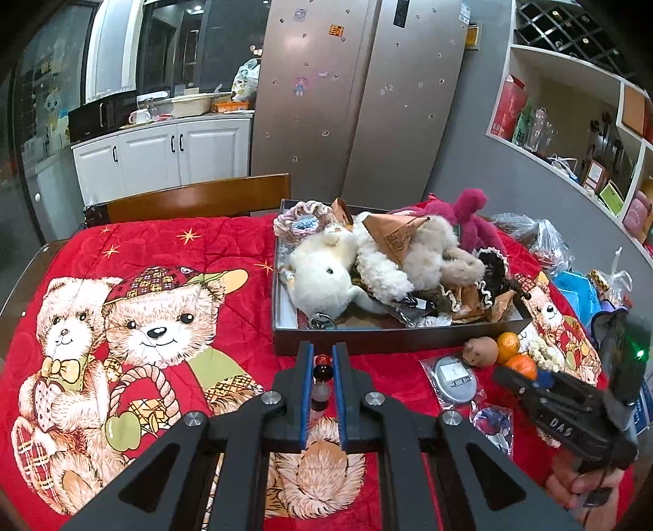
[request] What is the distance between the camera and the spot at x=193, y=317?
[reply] 21.8 cm.
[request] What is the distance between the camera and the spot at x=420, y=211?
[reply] 29.4 cm.
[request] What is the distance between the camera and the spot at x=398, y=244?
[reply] 21.5 cm.
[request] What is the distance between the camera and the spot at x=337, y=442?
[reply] 15.9 cm.
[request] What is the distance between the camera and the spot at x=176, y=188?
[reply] 42.7 cm.
